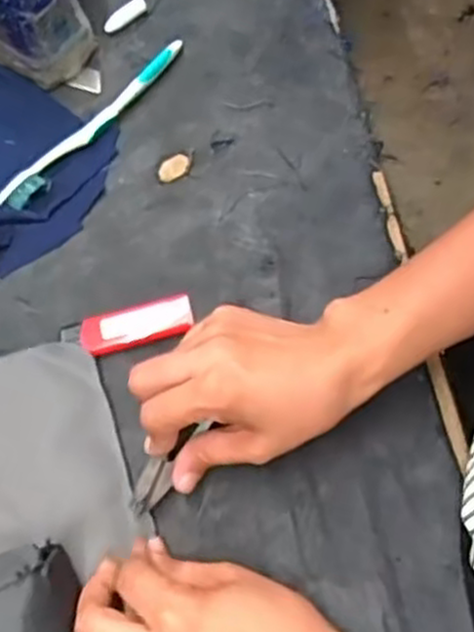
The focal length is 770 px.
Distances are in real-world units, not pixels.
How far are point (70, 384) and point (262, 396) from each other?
13.3 centimetres

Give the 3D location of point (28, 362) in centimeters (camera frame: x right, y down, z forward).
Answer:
(-12.2, 2.5, 47.0)

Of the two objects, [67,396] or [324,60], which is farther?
[324,60]

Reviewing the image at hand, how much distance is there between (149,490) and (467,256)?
21.5 centimetres

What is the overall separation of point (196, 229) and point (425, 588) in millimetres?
251

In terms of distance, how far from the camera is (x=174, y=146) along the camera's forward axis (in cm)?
53.4

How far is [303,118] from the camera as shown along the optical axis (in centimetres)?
53.8

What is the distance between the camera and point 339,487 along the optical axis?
1.471 ft

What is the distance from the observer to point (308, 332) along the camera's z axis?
41.8cm

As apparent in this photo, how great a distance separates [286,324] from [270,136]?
172mm

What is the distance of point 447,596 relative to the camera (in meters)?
0.421

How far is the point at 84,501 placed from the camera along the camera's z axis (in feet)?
1.440

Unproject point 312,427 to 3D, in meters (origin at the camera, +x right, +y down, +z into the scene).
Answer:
(0.039, 0.055, 0.404)

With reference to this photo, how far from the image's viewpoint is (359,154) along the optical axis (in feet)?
1.721

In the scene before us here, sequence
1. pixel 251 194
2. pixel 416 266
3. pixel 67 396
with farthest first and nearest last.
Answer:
1. pixel 251 194
2. pixel 67 396
3. pixel 416 266

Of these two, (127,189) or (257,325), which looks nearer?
(257,325)

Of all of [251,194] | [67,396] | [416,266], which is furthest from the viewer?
[251,194]

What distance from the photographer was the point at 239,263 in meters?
0.499

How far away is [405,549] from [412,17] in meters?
1.418

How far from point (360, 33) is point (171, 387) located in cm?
135.5

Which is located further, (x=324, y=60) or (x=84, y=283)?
(x=324, y=60)

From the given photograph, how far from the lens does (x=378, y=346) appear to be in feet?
1.318

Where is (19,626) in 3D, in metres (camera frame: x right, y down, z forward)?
(-0.095, 0.134, 0.370)
